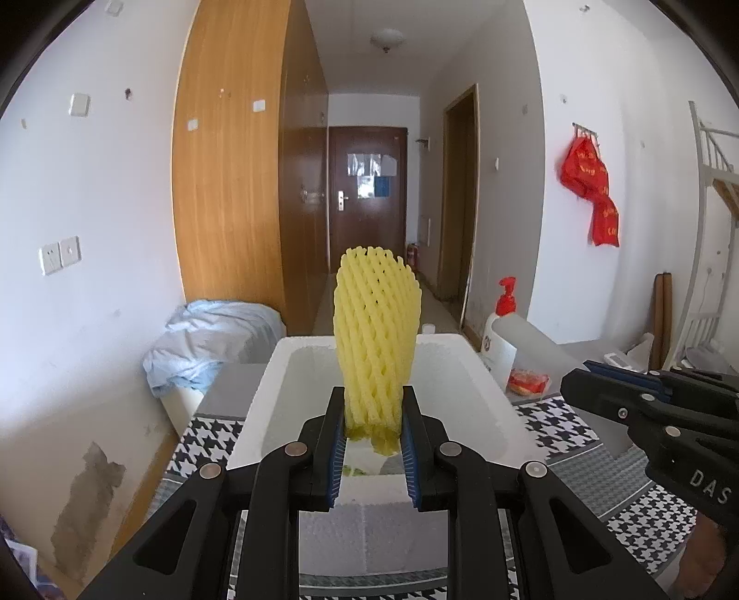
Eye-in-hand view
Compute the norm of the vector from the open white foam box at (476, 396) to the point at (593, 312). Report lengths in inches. 70.9 in
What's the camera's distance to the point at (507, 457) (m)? 0.134 m
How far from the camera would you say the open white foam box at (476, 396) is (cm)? 19.4 cm
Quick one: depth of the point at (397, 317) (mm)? 133 mm
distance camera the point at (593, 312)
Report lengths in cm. 140.1 cm
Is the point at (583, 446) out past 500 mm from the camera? no
